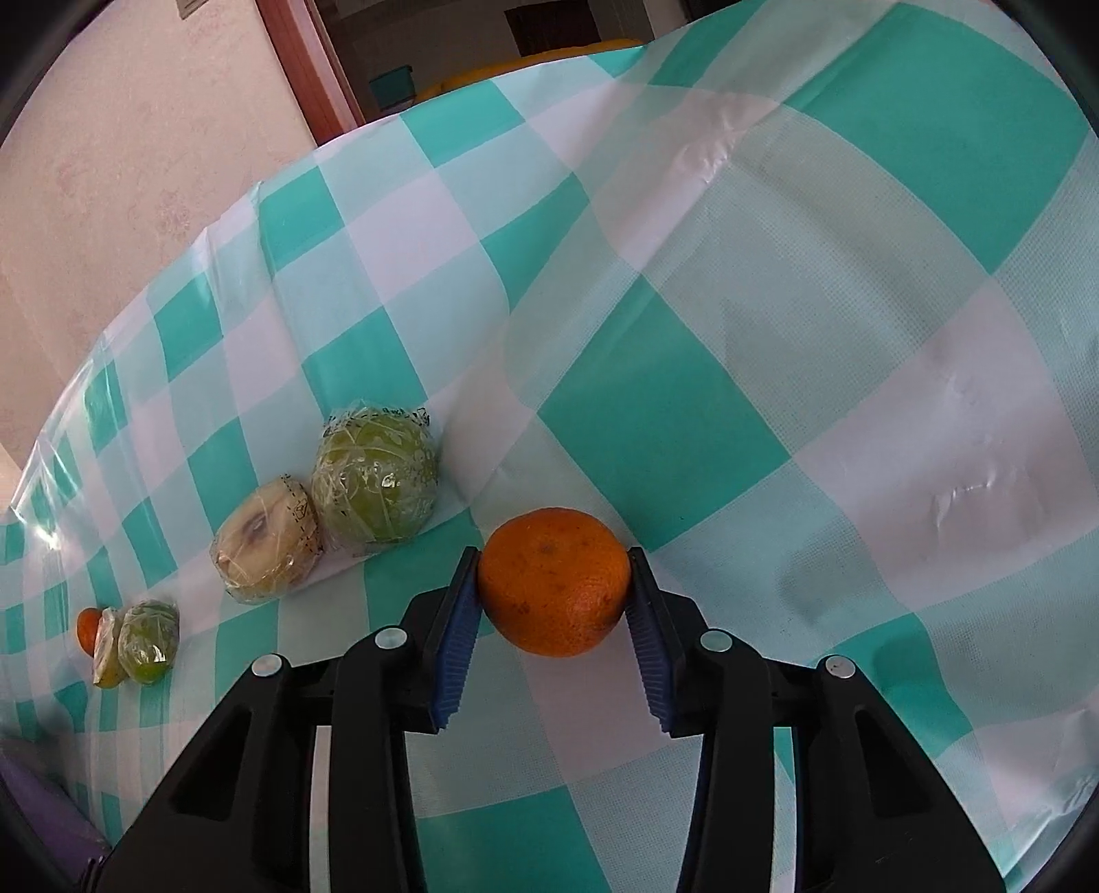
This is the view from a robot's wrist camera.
gripper opening for the small round orange fruit seen at (551, 571) = 3.9 cm
the small round orange fruit seen at (551, 571) camera range = 10.0 cm
